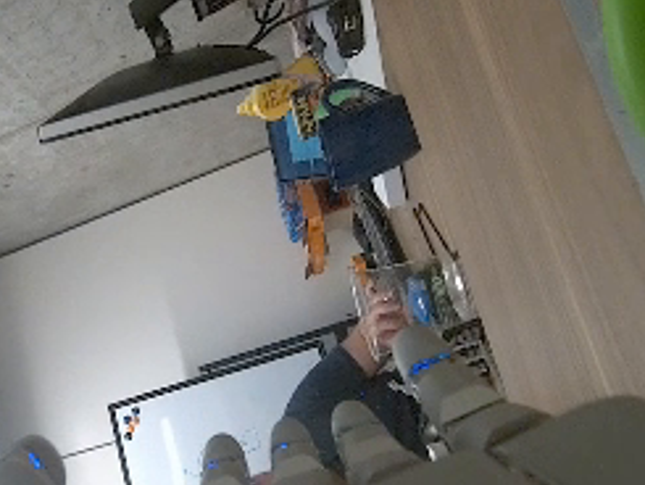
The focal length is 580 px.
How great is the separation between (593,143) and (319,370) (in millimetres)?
1173

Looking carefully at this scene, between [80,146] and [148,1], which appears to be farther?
[80,146]

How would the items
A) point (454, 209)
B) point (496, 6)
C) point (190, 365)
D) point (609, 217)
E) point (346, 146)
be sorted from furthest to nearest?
1. point (190, 365)
2. point (346, 146)
3. point (454, 209)
4. point (496, 6)
5. point (609, 217)

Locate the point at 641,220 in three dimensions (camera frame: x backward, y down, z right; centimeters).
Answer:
(-28.9, -0.4, 12.0)

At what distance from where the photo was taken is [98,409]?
216.7 cm

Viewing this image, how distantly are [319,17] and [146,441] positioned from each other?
1463 millimetres

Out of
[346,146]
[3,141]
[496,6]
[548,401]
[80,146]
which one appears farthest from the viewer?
[80,146]

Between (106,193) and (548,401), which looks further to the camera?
(106,193)

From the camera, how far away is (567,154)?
33.1 cm

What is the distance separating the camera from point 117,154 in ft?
6.592

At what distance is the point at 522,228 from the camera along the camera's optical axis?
401 mm

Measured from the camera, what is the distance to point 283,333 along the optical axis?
2.237 metres

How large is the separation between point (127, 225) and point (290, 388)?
959 mm

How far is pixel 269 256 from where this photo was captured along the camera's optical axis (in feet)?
7.588

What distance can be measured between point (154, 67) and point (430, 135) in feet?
1.906

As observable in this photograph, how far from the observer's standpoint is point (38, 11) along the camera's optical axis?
1.318 metres

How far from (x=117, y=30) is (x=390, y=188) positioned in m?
0.930

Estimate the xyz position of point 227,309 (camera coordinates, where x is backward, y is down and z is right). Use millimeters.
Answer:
(-2264, 236, -366)

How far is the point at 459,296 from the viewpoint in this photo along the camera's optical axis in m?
0.661

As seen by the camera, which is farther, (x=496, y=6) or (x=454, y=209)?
(x=454, y=209)

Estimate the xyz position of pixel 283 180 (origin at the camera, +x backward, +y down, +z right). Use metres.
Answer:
(-2.037, -0.183, -0.146)

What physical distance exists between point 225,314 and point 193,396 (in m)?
0.384

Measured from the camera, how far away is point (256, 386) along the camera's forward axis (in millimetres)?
1965
